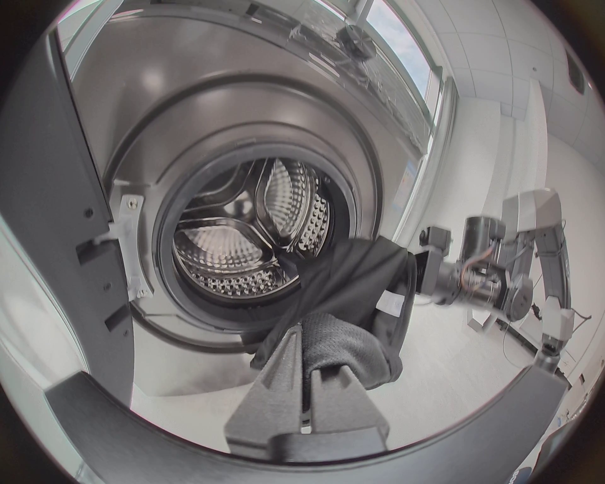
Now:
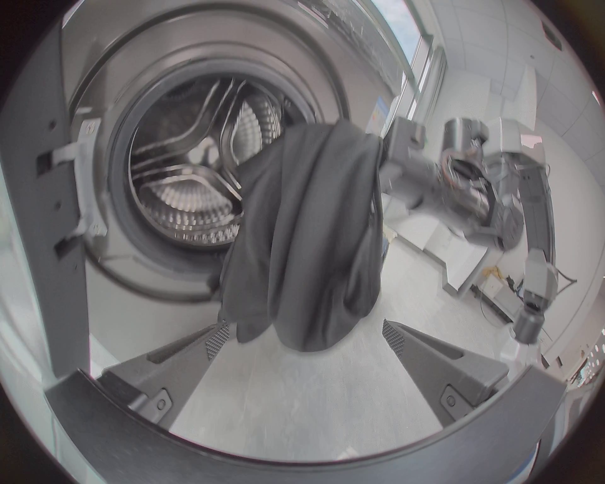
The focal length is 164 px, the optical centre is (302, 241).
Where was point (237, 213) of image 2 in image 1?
[266, 260]
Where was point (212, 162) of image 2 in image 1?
[245, 212]
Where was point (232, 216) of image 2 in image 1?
[260, 262]
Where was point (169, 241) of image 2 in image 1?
[209, 299]
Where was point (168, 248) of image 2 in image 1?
[210, 306]
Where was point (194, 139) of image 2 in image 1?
[230, 194]
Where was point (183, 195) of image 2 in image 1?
[217, 242]
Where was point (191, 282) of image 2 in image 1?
[227, 335]
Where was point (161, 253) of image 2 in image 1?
[205, 314]
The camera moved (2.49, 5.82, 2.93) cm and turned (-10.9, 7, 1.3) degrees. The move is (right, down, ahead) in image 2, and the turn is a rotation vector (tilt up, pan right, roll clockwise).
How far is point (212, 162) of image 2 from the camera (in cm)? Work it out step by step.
Same point in image 1: (245, 212)
Lens distortion: too large to triangulate
Depth by eye ~ 39.7 cm
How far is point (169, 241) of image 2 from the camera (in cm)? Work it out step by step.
Same point in image 1: (209, 299)
Lens distortion: too large to triangulate
Depth by eye ~ 23.2 cm
